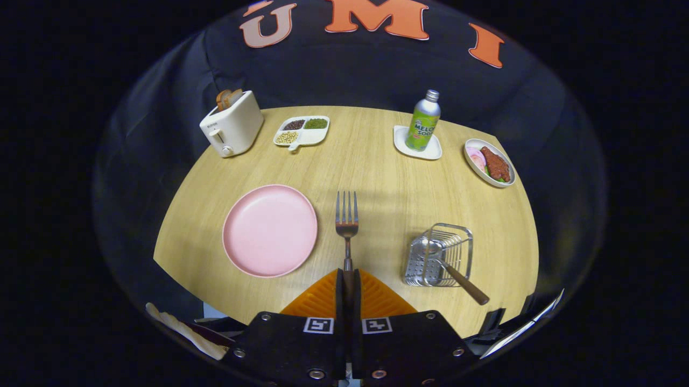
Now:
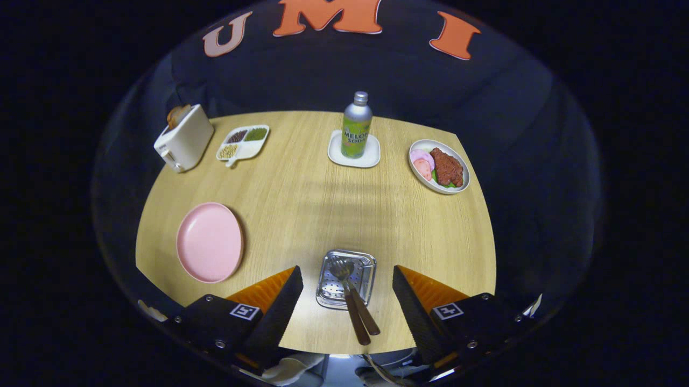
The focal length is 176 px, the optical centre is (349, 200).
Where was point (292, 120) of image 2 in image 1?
[349, 113]
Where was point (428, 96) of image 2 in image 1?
[470, 100]
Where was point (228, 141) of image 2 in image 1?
[284, 128]
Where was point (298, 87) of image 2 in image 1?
[351, 84]
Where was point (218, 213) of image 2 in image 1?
[284, 195]
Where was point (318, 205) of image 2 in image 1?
[394, 191]
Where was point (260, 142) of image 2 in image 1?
[323, 130]
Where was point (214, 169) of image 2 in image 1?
[271, 154]
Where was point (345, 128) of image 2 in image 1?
[417, 121]
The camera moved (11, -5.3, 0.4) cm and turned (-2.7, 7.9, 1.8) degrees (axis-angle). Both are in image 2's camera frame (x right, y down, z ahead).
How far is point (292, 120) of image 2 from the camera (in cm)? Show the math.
Same point in image 1: (349, 113)
Lens distortion: too large to triangulate
Depth ≈ 51.7 cm
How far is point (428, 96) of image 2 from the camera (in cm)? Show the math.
Same point in image 1: (470, 100)
Lens distortion: too large to triangulate
Depth ≈ 50.2 cm
